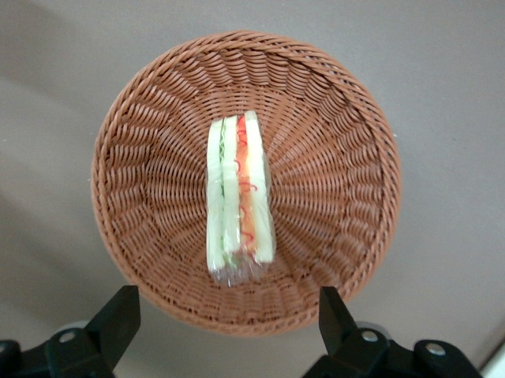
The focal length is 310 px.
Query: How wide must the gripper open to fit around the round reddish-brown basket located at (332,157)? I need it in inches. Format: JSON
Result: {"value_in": 11.4}
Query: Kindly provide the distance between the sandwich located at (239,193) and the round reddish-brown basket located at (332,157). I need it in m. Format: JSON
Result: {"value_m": 0.122}
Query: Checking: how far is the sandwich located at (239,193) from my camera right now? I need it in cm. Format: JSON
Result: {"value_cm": 24.7}
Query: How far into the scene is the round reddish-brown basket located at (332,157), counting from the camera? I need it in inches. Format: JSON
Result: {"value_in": 12.5}
